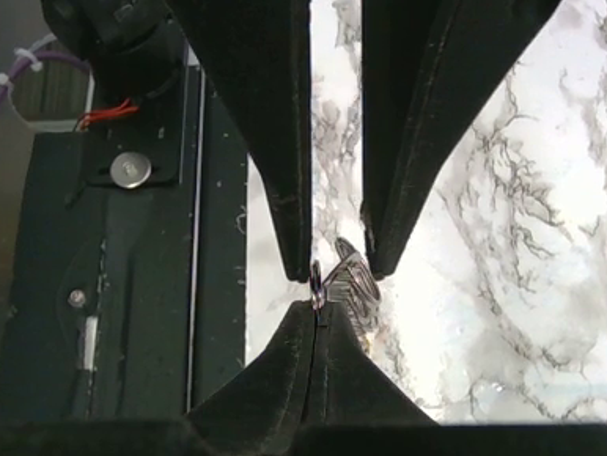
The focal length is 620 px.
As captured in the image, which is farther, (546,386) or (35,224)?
(35,224)

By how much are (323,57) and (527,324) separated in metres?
0.266

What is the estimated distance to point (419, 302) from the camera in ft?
1.383

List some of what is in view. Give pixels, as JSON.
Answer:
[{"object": "keyring", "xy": [313, 277]}]

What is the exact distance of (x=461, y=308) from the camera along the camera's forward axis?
1.372 feet

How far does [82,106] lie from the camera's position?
499mm

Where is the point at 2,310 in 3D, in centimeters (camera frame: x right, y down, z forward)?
(-20.5, 5.7, 43.3)

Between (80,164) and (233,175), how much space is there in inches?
4.50

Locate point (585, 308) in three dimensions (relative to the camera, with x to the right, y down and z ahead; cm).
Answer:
(19.5, 5.6, 41.3)

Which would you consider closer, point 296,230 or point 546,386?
point 296,230

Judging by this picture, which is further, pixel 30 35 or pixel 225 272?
pixel 30 35

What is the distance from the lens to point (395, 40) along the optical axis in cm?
11.0

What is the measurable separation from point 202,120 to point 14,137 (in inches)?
5.63

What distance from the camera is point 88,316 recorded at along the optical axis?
42.7 centimetres

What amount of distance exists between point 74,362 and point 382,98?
356 mm

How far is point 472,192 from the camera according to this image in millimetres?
453

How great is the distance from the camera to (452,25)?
86 mm

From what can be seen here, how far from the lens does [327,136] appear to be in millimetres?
479
